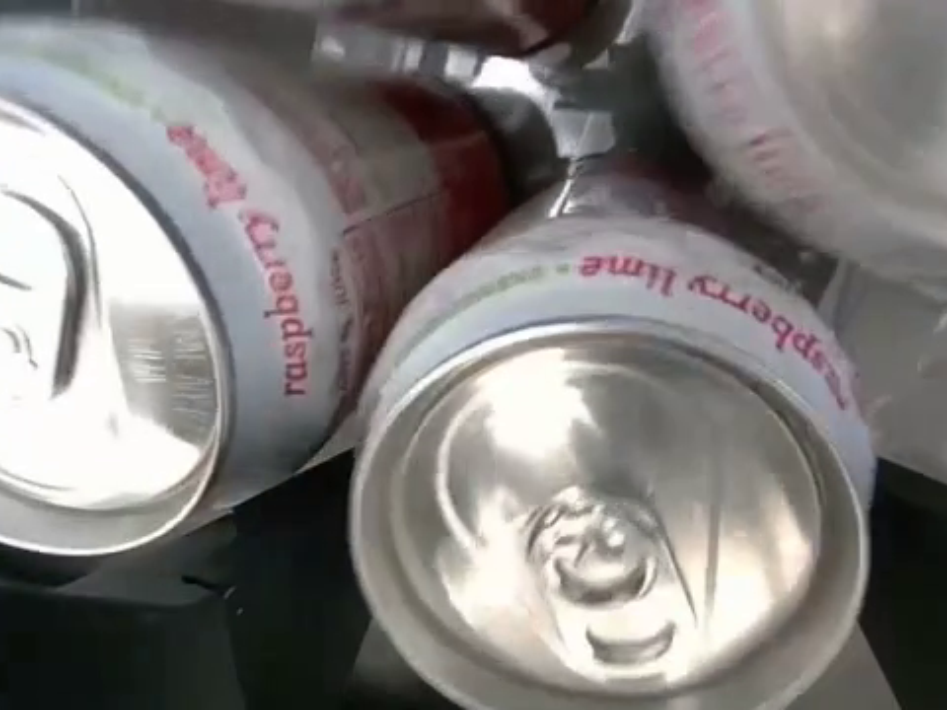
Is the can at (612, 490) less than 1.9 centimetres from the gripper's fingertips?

no

